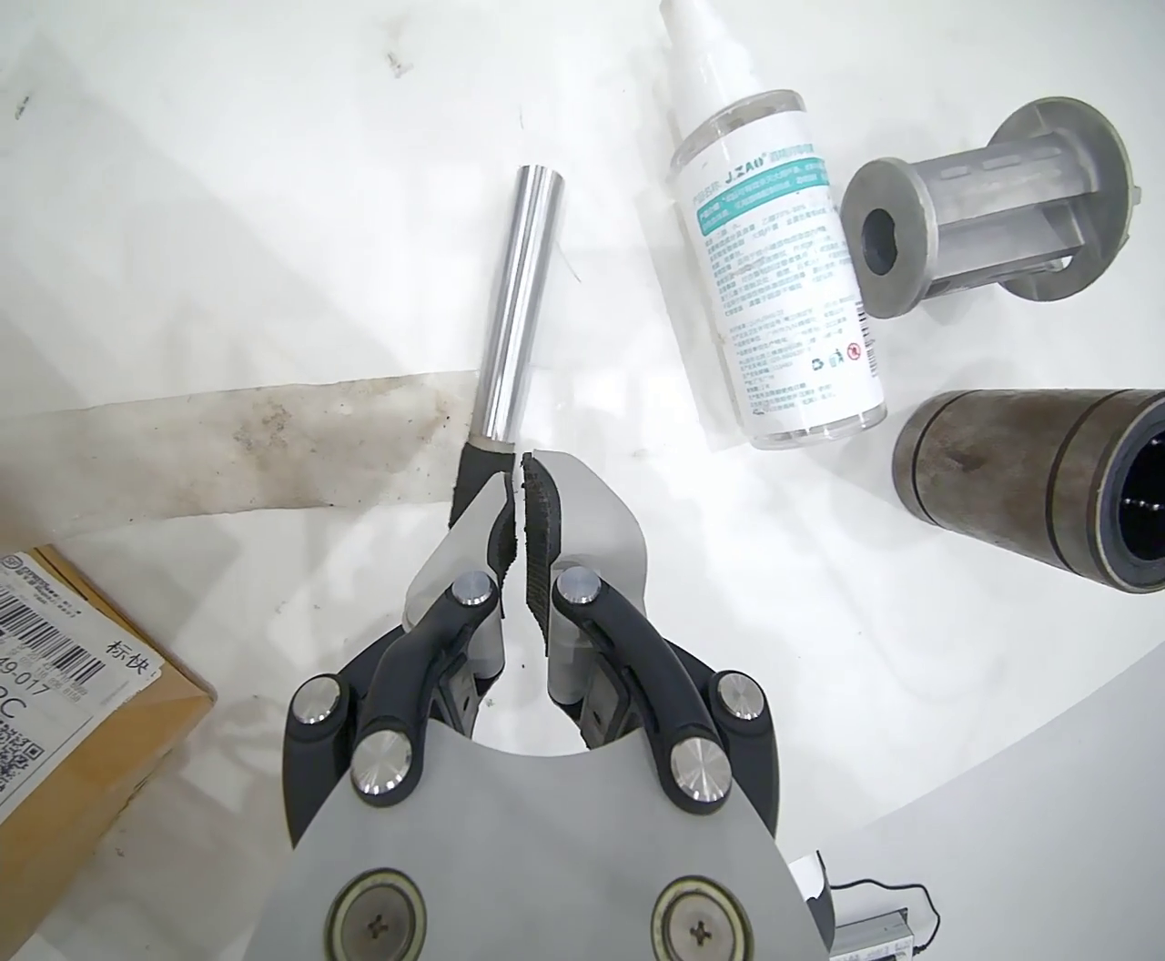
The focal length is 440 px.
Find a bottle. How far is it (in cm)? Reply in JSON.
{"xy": [750, 185], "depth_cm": 11.4}
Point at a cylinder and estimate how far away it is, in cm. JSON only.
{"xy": [924, 231], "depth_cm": 10.6}
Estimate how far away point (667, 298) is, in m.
0.156
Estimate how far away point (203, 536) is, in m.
0.170
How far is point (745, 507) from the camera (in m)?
0.165
